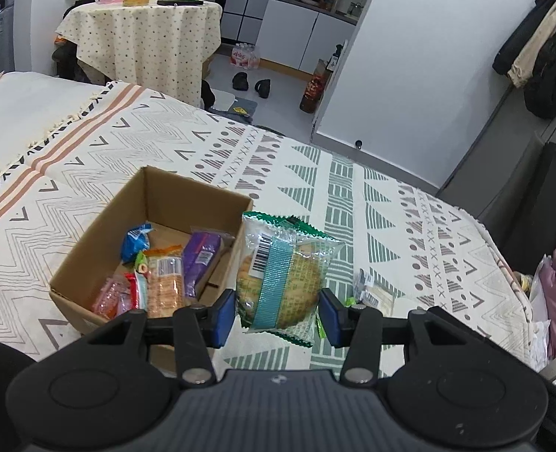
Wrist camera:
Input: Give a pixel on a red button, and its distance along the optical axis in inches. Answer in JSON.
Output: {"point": null, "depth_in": null}
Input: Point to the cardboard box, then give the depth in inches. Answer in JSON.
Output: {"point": [95, 237], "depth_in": 9.6}
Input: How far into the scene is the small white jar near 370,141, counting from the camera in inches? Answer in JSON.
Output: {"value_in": null}
